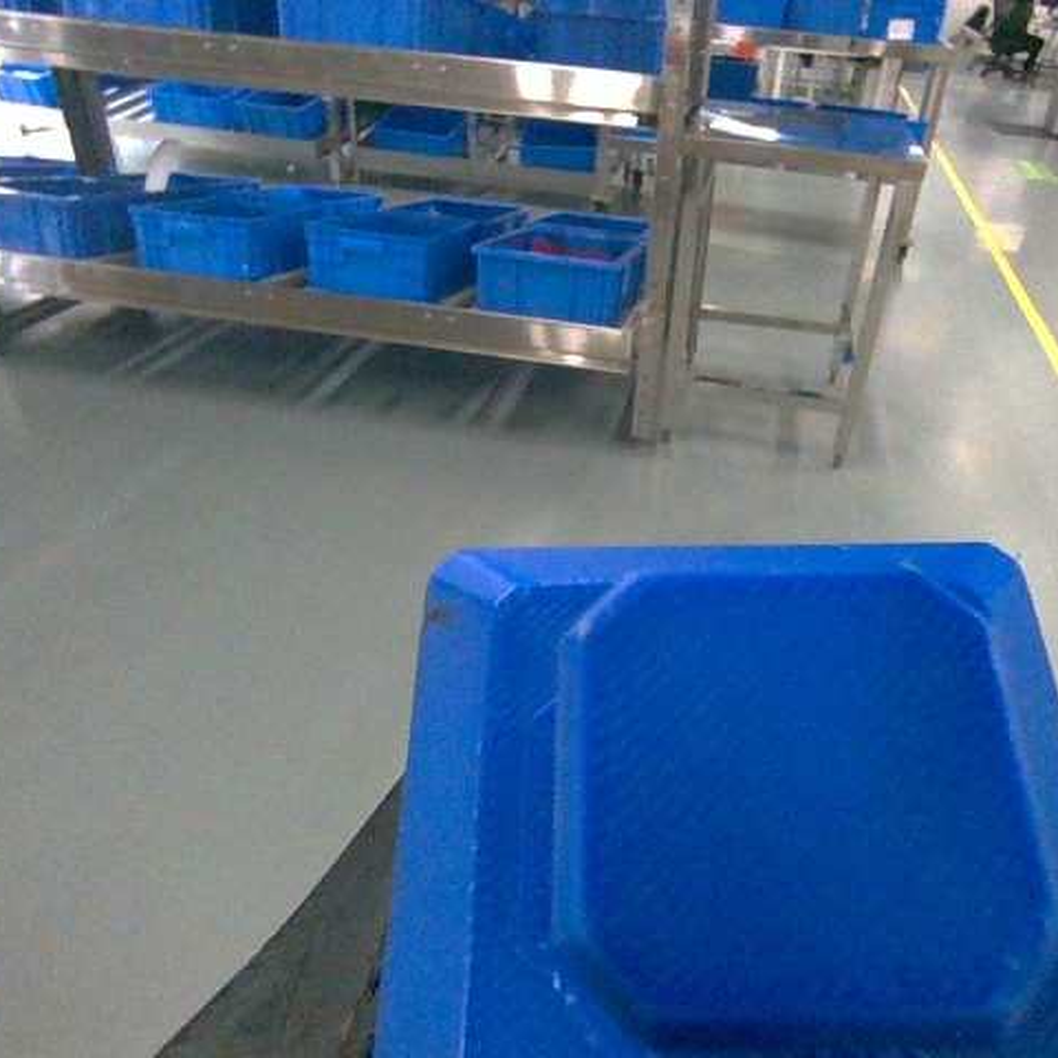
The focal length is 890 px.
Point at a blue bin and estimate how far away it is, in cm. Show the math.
Position in the image: (547, 270)
Opposite edges: (480, 262), (641, 283)
Size in pixels = √((641 - 480)² + (283 - 262)²) = 162 px
True size ≈ 40.6 cm
Depth = focal length · true size / size in pixels = 890 · 40.6 / 162 = 223.0 cm
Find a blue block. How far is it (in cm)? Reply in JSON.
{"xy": [748, 803], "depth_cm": 6.2}
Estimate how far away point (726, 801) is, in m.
0.062
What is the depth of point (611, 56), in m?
2.198
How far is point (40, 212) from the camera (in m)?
2.193
